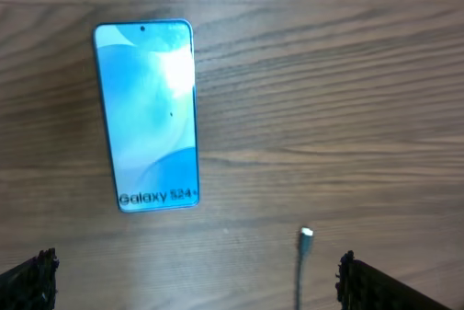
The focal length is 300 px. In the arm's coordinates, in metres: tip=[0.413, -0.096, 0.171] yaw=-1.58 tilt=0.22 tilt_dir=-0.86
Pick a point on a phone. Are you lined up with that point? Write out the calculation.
Phone: pixel (146, 116)
Spot straight below the gripper: (166, 144)
Gap right in the image ≈ -0.016 m
Gap up in the image ≈ 0.024 m
Image right, in the arm's axes = (cos(yaw), sin(yaw)) = (cos(-1.58), sin(-1.58)) = (-0.009, -1.000)
Image up, in the arm's axes = (-sin(yaw), cos(yaw)) = (1.000, -0.009)
Move = gap right * image right + gap up * image up = -0.016 * (-0.009, -1.000) + 0.024 * (1.000, -0.009) = (0.024, 0.016) m
Goal = tip + move = (0.413, -0.096) + (0.024, 0.016) = (0.437, -0.080) m
Length of the move = sqrt(0.024^2 + 0.016^2) = 0.029 m
Lined up (within 0.02 m)? 0.029 >= 0.02, so no
